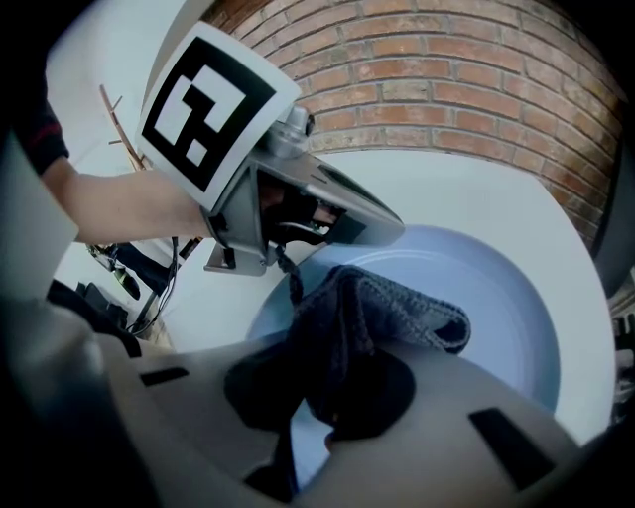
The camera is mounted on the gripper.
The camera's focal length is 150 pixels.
(1) Camera distance of the spot at pixel [440, 212], in inches?
Solution: 7.4 in
(2) Give the depth of the spot at pixel [410, 193] relative to the camera. Report lengths in inches.
Solution: 9.1 in
(3) Report the point-to-point distance between the spot at pixel [290, 131] and the spot at pixel [410, 193]. Report lengths in inches.
Solution: 9.5 in
(4) What's the length of the vector from the spot at pixel [350, 194] to the spot at pixel [440, 212], in inches?
Solution: 7.4 in
(5) Estimate the real-world distance between the spot at pixel [377, 170] and the spot at pixel [220, 283]. Report lengths in inches.
Solution: 15.1 in
(6) Does the spot at pixel [333, 238] or the spot at pixel [220, 283] sit farther from the camera?
Solution: the spot at pixel [220, 283]
